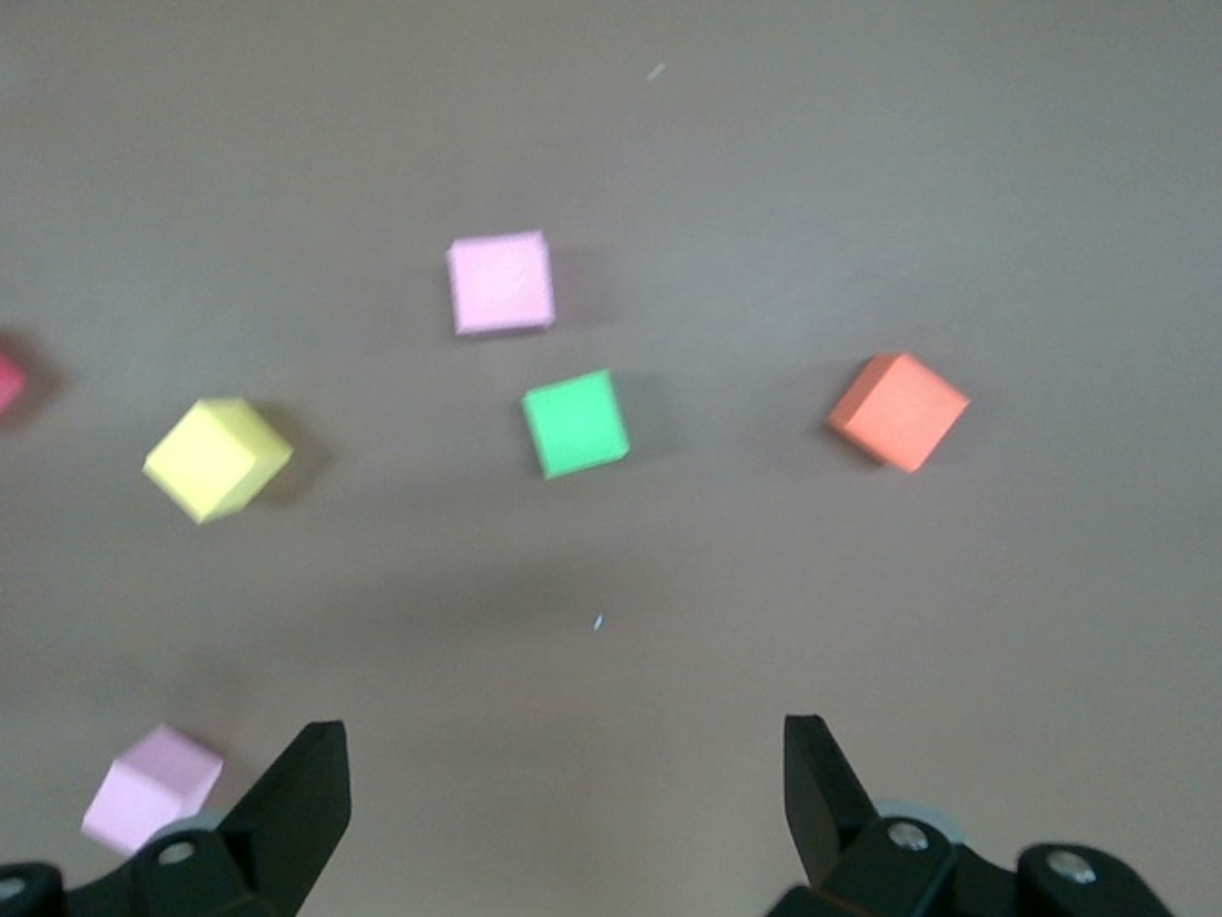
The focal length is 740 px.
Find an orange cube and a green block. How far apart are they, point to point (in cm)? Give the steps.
Orange cube: pixel (898, 409), depth ≈ 51.9 cm
Green block: pixel (575, 423), depth ≈ 52.9 cm
Offset across the image ≈ 22.8 cm
Depth offset = 52.9 - 51.9 = 1.0 cm
Straight-line distance = sqrt(offset across the image^2 + depth offset^2) = sqrt(22.8^2 + 1.0^2) = 22.8 cm
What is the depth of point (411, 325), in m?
0.583
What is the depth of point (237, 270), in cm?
58.2
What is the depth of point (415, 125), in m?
0.563
